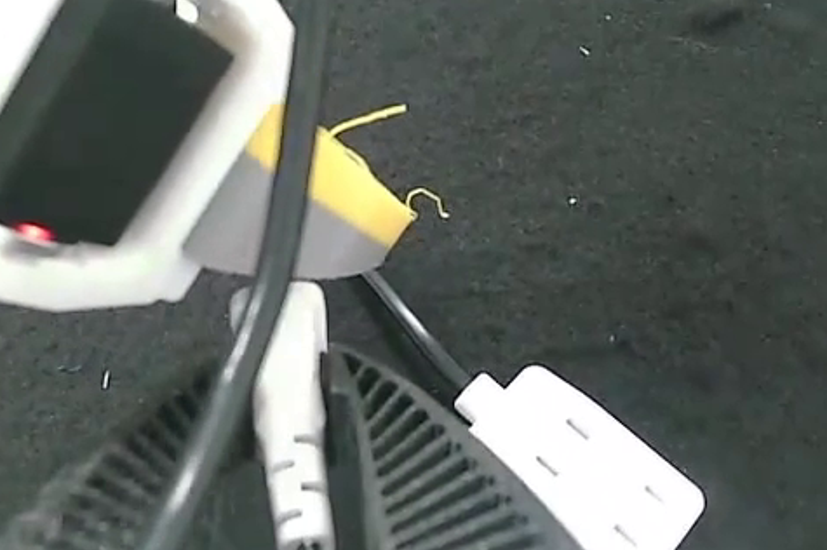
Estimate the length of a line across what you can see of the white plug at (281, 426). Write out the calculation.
Real span ≈ 1.0 cm
Opposite edges: (254, 427), (323, 425)
Span in the image = √((323 - 254)² + (427 - 425)²) = 69 px
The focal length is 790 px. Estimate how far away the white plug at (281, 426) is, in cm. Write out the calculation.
Depth = focal length · real span / span in the image = 790 · 1.0 / 69 = 11.4 cm
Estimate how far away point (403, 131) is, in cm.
25.0
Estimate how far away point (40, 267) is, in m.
0.096
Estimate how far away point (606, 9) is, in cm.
28.3
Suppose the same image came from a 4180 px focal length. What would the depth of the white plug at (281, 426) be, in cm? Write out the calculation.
Depth = focal length · real span / span in the image = 4180 · 1.0 / 69 = 60.6 cm
